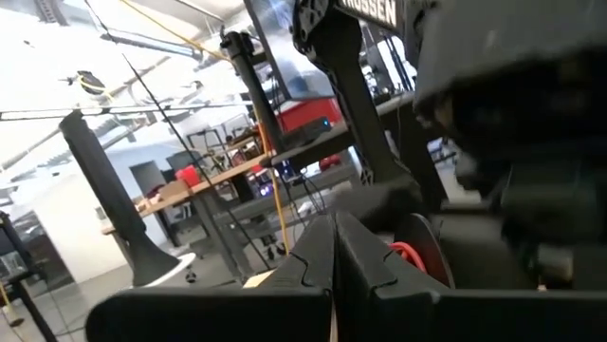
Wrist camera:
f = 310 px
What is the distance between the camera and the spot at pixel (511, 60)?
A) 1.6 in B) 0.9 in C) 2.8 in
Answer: C
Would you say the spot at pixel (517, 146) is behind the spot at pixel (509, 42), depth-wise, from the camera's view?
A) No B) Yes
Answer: B
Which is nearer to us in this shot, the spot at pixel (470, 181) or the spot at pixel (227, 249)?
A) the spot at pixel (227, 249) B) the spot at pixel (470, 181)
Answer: B
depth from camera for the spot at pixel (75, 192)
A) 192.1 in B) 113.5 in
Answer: A
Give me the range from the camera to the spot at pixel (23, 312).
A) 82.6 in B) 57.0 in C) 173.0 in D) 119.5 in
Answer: A
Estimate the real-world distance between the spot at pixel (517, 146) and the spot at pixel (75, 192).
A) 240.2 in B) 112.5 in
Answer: A
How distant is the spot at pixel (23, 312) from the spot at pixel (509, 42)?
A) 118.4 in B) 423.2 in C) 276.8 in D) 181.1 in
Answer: A
